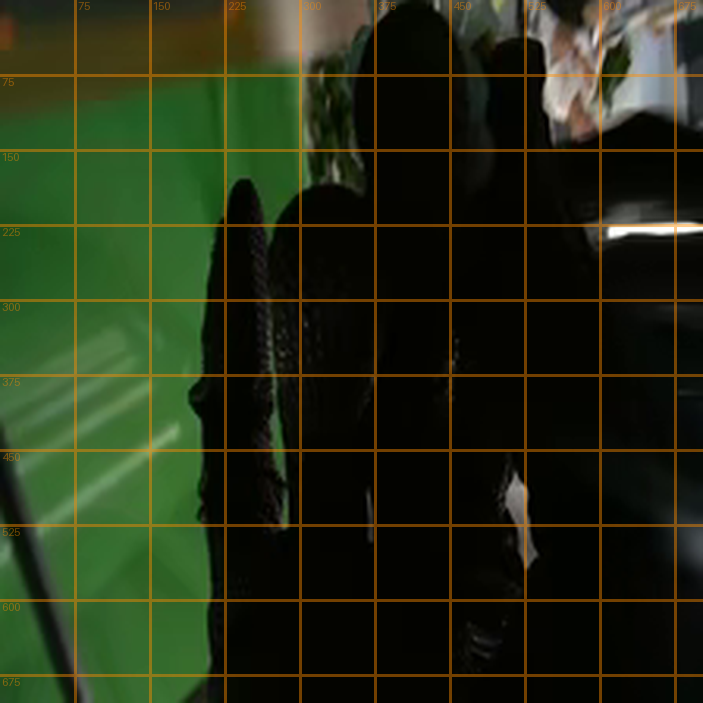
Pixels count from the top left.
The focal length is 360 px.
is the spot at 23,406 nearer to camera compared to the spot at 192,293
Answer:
yes
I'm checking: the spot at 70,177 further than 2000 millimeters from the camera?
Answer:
no
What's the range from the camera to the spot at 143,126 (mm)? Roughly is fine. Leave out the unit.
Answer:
1096
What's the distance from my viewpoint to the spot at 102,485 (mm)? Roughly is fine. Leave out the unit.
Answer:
1085
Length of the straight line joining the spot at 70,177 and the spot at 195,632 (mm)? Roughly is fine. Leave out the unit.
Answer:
928
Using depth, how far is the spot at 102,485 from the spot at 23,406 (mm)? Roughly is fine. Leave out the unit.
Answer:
229
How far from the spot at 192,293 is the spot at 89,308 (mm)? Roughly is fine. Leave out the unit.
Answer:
291
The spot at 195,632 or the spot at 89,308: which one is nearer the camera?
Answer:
spot at 89,308
